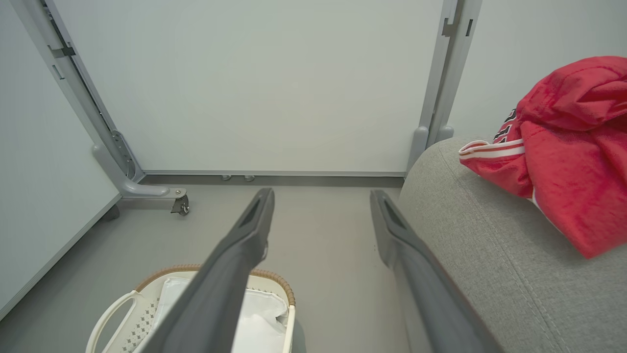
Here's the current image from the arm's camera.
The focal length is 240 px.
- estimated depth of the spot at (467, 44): 56.9 centimetres
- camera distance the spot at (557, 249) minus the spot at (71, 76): -42.8 centimetres
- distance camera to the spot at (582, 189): 19.9 centimetres
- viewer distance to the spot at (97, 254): 69.4 centimetres
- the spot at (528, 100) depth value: 24.3 centimetres
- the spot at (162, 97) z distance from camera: 71.9 centimetres
